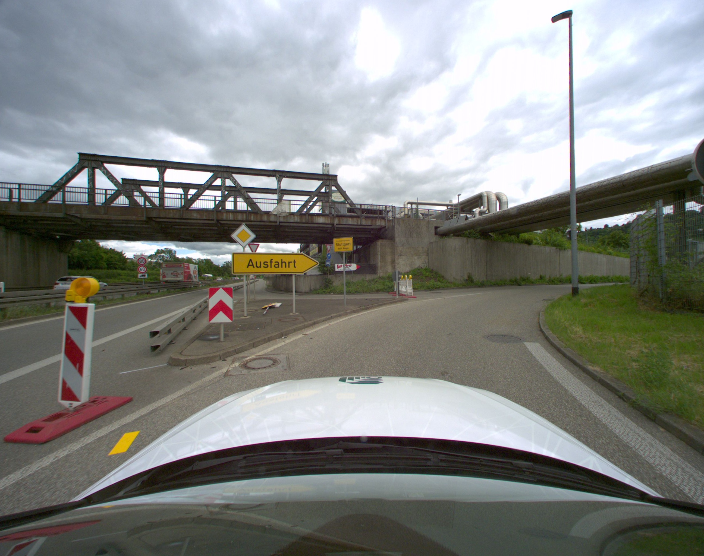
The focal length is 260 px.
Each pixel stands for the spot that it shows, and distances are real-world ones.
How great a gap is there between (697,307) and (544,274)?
2320 centimetres

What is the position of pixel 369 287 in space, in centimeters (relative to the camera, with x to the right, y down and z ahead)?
(106, 89, 2151)

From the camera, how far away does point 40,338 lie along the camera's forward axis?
6.81 meters

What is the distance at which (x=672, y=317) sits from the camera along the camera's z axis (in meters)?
5.69

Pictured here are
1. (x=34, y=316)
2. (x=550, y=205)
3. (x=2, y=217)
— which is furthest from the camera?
(x=2, y=217)

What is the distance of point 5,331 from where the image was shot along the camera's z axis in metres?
7.69

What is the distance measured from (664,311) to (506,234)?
21976 mm

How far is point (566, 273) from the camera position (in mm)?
27637

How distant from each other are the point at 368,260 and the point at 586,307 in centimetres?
2053

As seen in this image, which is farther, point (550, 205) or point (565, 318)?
point (550, 205)

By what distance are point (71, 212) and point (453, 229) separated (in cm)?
3022

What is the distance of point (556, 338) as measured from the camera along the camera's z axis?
571 cm

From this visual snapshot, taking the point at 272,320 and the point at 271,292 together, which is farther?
the point at 271,292

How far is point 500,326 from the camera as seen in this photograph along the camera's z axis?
7.42 m

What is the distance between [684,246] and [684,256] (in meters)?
0.54

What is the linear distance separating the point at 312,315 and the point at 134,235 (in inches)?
1123

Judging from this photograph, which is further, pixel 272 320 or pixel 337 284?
pixel 337 284

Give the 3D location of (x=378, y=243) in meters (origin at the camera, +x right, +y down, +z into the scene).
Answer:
(2.03, -3.08, 25.23)

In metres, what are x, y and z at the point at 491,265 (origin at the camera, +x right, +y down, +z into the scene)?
(12.22, -1.03, 24.00)

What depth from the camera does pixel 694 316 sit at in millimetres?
5466

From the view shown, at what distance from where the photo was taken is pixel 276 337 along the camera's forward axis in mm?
6531

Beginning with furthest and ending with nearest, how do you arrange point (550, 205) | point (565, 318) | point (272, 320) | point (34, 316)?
1. point (550, 205)
2. point (34, 316)
3. point (272, 320)
4. point (565, 318)

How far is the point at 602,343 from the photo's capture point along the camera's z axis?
192 inches
